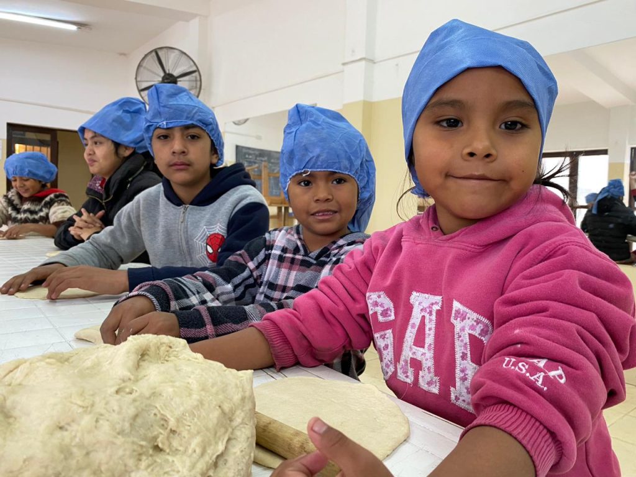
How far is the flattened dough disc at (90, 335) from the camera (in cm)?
93.5
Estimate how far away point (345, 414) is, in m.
0.657
